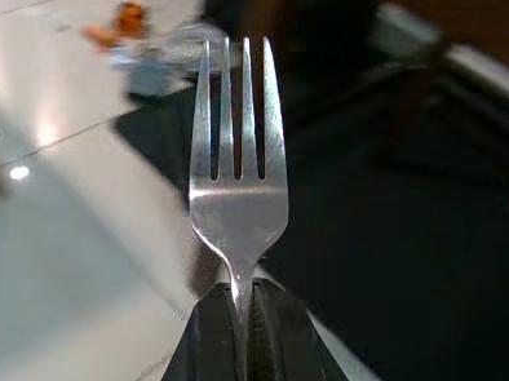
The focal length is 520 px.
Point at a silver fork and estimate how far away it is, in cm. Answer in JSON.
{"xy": [238, 212], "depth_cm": 11.9}
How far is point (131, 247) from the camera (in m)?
0.991
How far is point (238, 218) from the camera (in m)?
0.119
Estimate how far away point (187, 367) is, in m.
0.078
